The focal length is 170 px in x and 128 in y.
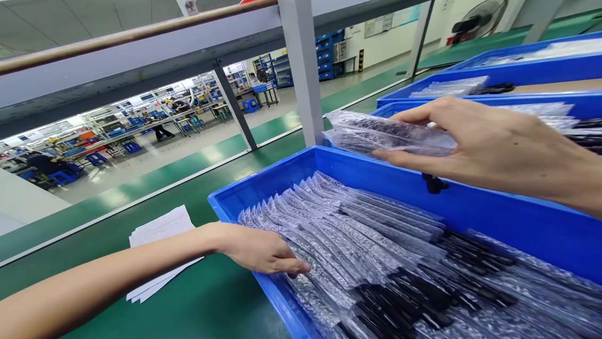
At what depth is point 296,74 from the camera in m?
0.408

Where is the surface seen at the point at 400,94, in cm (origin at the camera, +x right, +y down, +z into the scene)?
(36.5, -39.5, 86.3)

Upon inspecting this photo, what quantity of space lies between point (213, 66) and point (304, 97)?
0.480 m

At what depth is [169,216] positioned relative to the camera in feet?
1.654

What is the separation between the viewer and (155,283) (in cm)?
30.6

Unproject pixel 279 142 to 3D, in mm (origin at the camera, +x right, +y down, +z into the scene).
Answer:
(-122, -207, 1000)

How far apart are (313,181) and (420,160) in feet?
1.069

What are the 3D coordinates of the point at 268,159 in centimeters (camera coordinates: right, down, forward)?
(-15.9, -6.7, 85.5)

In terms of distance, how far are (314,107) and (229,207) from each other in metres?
0.405

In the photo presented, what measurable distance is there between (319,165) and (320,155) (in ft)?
0.177

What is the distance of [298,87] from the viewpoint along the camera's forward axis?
42.7cm

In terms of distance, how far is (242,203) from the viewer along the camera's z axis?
441 millimetres

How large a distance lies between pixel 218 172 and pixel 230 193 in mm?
435

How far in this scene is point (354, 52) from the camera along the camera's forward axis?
5908 mm

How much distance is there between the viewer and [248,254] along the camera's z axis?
18.3cm

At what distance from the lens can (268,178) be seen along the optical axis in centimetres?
46.3

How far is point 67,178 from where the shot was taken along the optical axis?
262.1 cm
